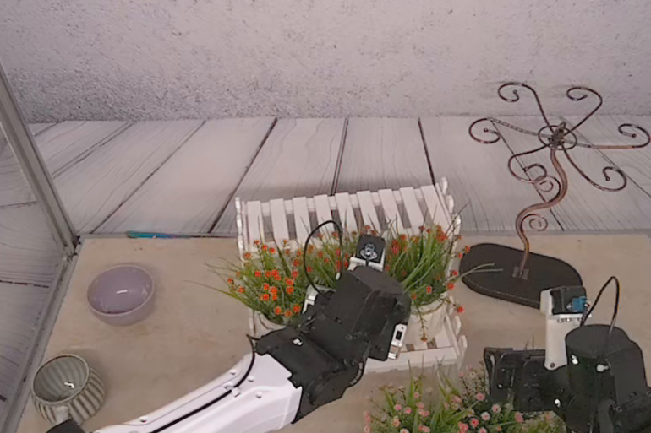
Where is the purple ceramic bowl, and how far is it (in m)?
(117, 294), 1.103 m
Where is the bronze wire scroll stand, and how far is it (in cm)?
(559, 139), 92.3 cm
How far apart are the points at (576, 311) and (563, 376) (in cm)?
7.2
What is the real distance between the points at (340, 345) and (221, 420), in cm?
15.7
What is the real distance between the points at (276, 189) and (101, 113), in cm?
32.6
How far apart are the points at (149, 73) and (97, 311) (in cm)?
39.5
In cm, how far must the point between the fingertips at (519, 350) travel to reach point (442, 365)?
10.0
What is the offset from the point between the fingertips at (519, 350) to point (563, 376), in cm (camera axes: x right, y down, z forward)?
1.2, 1.5, -12.5
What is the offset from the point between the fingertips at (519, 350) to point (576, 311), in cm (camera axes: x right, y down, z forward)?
2.5, -5.6, -12.6
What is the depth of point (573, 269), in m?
1.159
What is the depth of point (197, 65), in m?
1.005
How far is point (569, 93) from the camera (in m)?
0.975
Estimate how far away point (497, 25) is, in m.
0.956
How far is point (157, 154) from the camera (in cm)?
113.3
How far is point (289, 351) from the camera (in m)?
0.611
